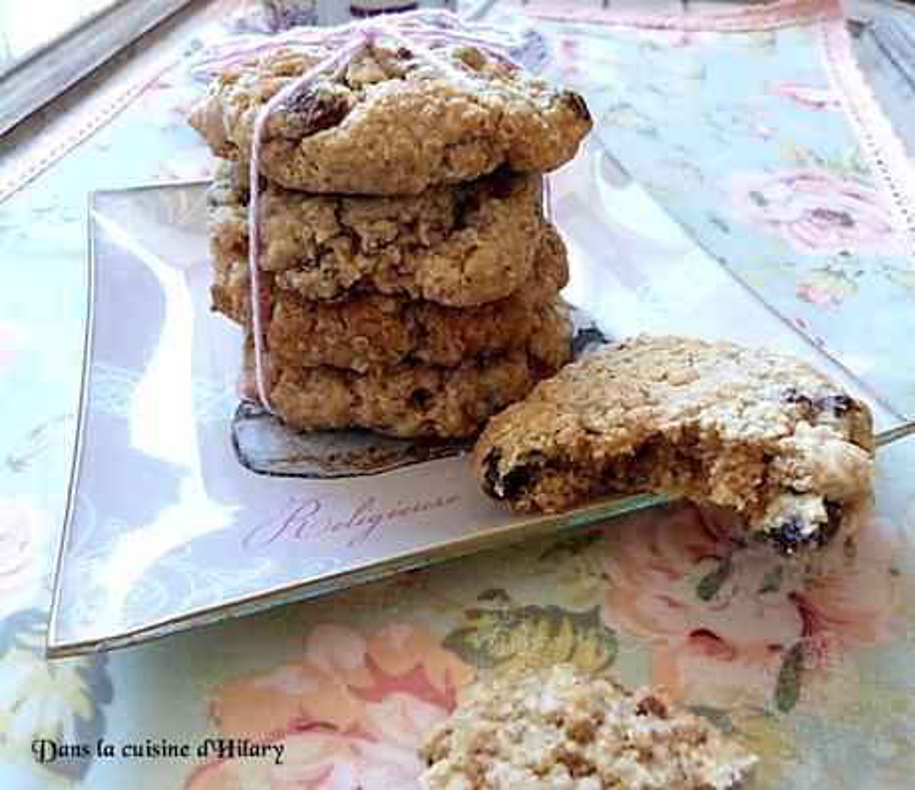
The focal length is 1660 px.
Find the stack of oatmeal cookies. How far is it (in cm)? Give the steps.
Location: (390, 235)
Endpoints: (355, 56), (434, 434)
Apparent size = √((434 - 355)² + (434 - 56)²) = 386 px
True size ≈ 7.7 cm
Depth = focal length · true size / apparent size = 1660 · 7.7 / 386 = 33.1 cm
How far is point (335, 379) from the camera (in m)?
0.344
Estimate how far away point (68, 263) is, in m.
0.421
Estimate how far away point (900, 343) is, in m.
0.398
